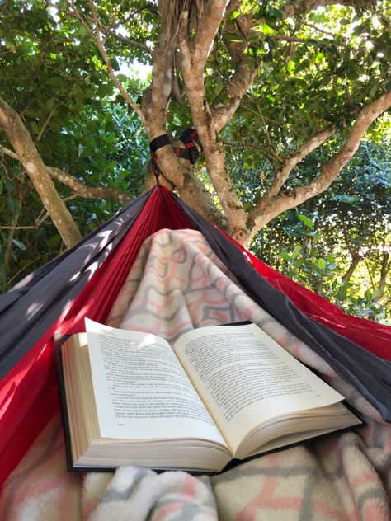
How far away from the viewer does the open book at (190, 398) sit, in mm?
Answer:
About 636 mm from the camera.
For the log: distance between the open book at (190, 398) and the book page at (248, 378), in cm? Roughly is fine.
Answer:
approx 7 cm
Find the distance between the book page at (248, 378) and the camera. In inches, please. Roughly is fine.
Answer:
That's 26 in.
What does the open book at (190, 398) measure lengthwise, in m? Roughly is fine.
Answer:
0.29 m or so.
